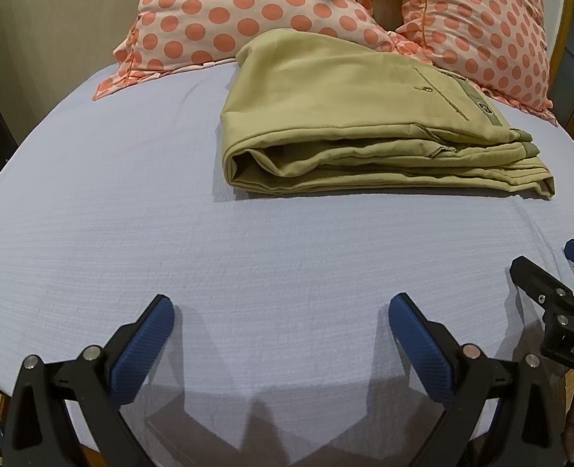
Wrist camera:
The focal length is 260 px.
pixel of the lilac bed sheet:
(200, 246)
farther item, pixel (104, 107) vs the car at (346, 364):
Not found.
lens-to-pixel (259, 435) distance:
3.3 in.
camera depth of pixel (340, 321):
4.5 in.
